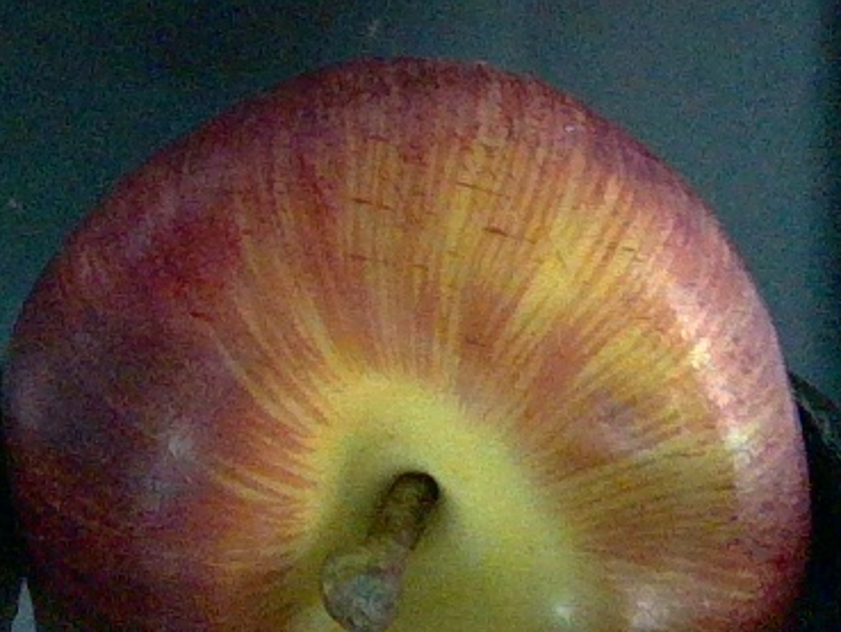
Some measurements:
1. Hey, is the red apple at 399,402 within 2 cm of your fingertips right now?
no
